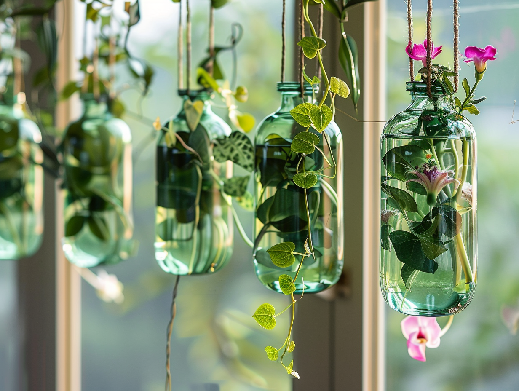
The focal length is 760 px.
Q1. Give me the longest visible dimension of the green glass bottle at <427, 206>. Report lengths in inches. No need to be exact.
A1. ~8in.

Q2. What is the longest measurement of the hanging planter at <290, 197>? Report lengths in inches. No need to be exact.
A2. ~8in.

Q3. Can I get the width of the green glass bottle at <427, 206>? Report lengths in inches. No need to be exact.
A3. ~3in.

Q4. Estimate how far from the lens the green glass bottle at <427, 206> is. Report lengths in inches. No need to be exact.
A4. ~26in.

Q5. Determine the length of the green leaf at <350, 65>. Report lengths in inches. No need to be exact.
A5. ~3in.

